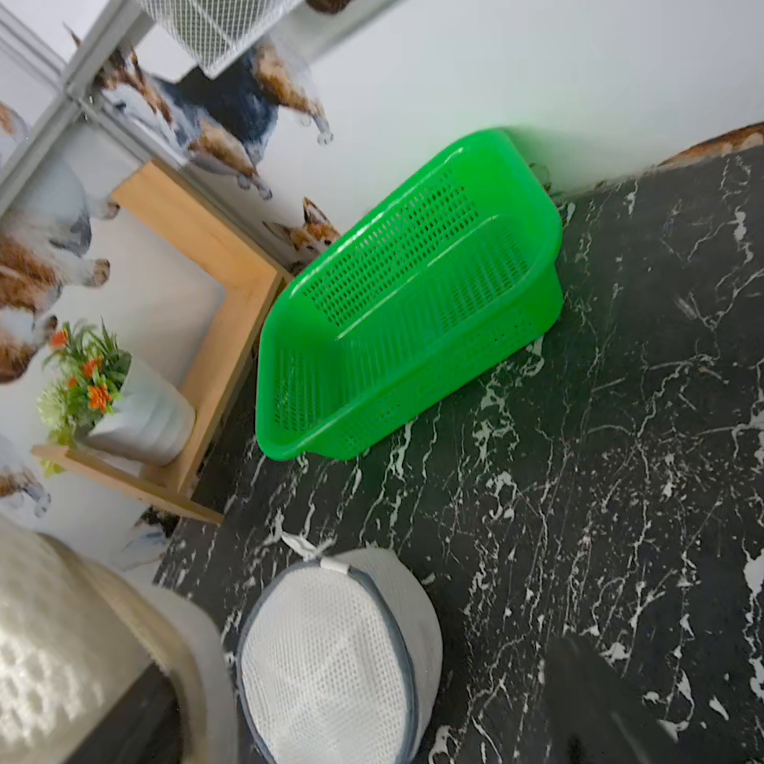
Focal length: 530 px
how long is the green basket actually, not in the image
(A) 21.4cm (B) 68.0cm (C) 38.1cm (D) 121.4cm
-> (C)
What's the depth of the green basket in this frame?
(A) 116.5cm (B) 347.2cm (C) 201.1cm (D) 67.5cm
-> (D)
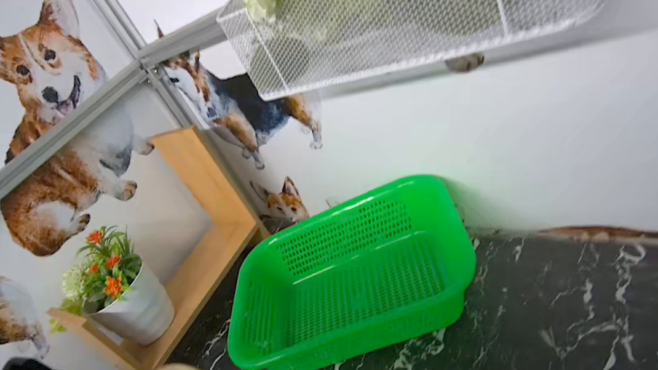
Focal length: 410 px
What's the depth of the green basket in this frame?
(A) 73.2cm (B) 50.8cm (C) 35.3cm
-> (A)
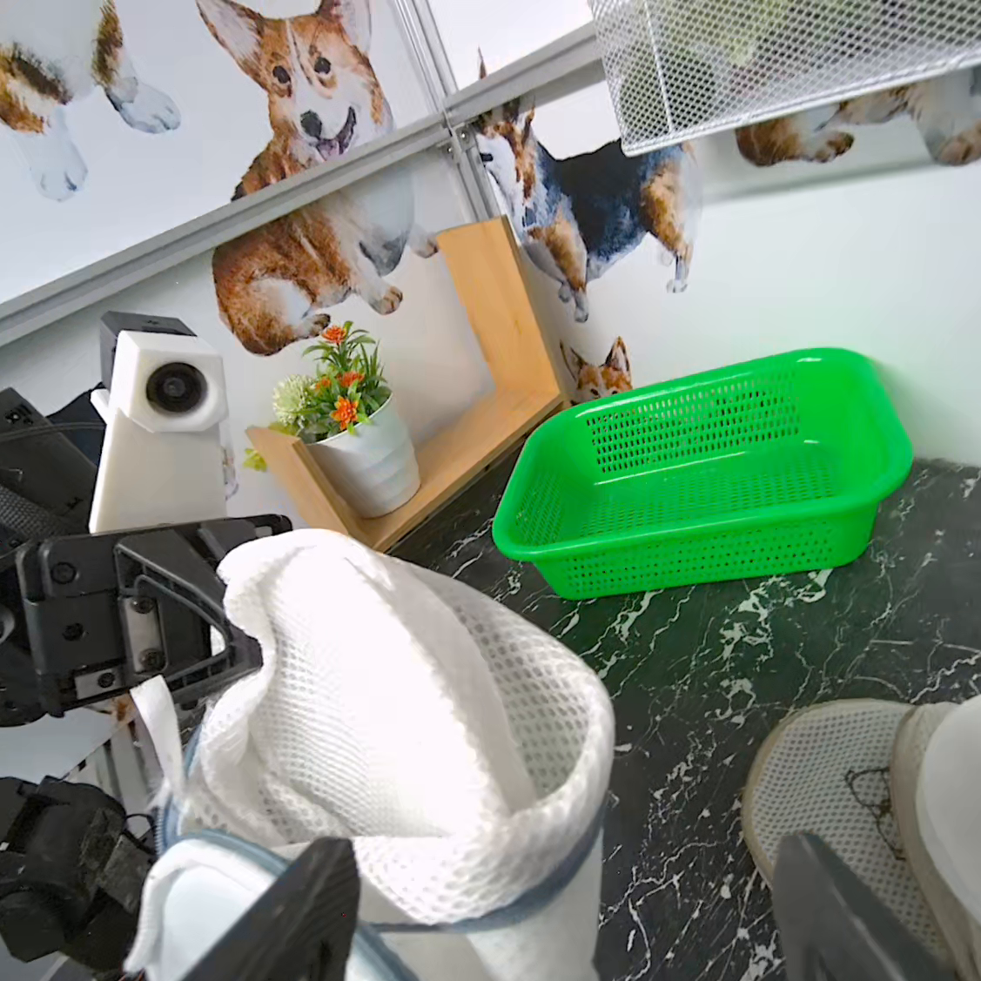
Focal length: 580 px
What's the depth of the green basket in this frame?
(A) 68.8cm (B) 36.5cm
-> (A)
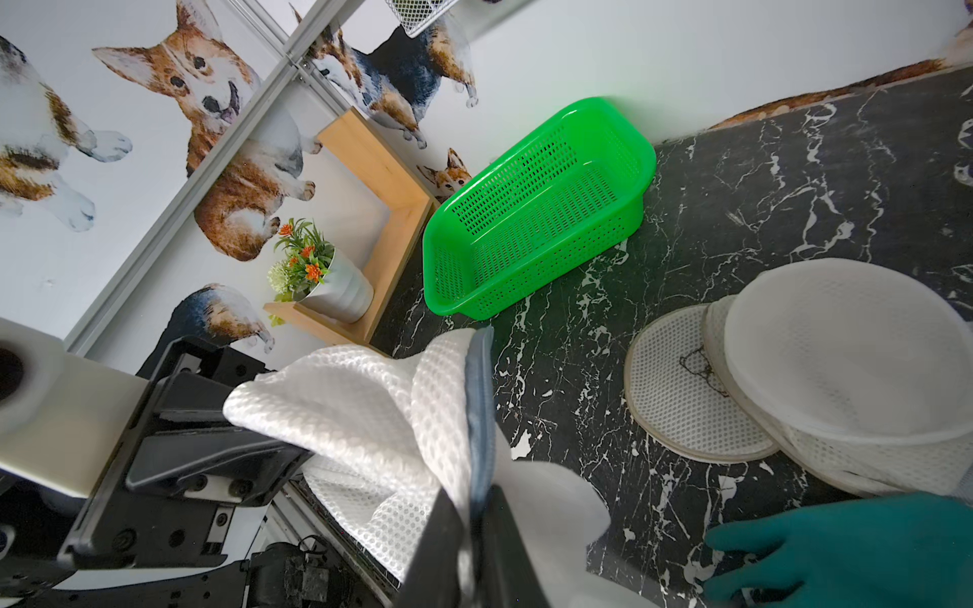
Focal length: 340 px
What's the depth of the teal glove in this frame?
(A) 37.1cm (B) 23.8cm (C) 15.3cm (D) 9.8cm
-> (B)
